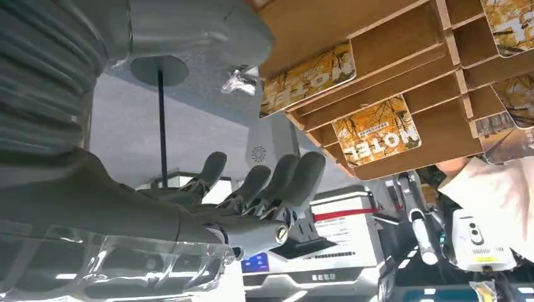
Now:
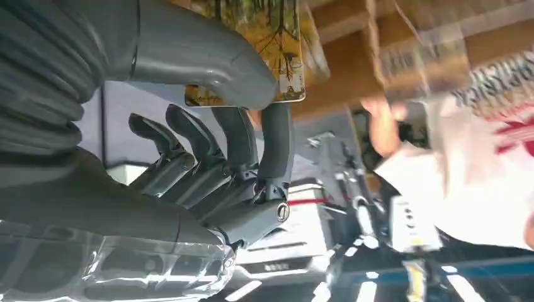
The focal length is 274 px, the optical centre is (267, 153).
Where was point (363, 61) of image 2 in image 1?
[453, 117]
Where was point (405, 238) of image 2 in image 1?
[470, 255]
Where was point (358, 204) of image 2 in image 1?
[413, 217]
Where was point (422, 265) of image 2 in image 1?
[492, 285]
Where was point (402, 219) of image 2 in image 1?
[466, 235]
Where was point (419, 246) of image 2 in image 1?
[487, 265]
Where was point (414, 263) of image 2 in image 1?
[483, 284]
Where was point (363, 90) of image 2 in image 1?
[454, 146]
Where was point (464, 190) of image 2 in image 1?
out of view
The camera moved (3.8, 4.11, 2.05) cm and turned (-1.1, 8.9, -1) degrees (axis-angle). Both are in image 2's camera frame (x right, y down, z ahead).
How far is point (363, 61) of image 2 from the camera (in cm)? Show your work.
In image 1: (453, 117)
Lens distortion: small
Without the rotation = (453, 117) rotated by (1.1, -8.9, 1) degrees = (397, 118)
Shift in y = 118 - 61 = 57 px
Pixels from centre = 118 - 153 = -35 px
Depth = (focal length × move down - pixels from centre × move ahead) / shift = (274 × 4.11 - (-35) × 2.05) / 57 = (1126.14 - (-71.75)) / 57 = 1197.89 / 57 = 21.0 cm
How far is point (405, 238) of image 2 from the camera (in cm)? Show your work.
In image 1: (470, 255)
Lens distortion: small
Without the rotation = (470, 255) rotated by (1.1, -8.9, 1) degrees = (408, 243)
Shift in y = 243 - 238 = 5 px, too small to triangulate
Depth ≈ 182.6 cm
